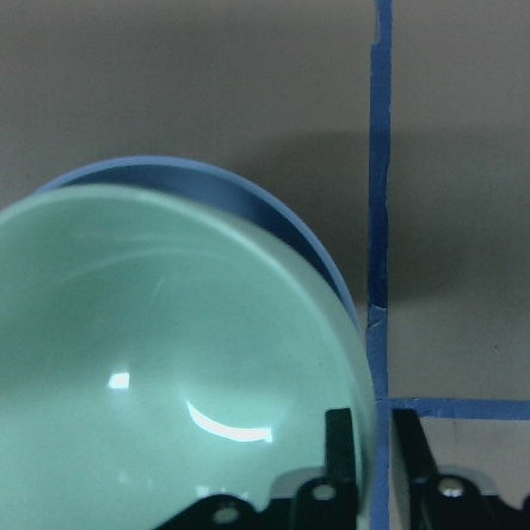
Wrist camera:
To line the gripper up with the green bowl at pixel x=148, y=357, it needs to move 88 mm to the left.
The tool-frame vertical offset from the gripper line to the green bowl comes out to 2 mm up.
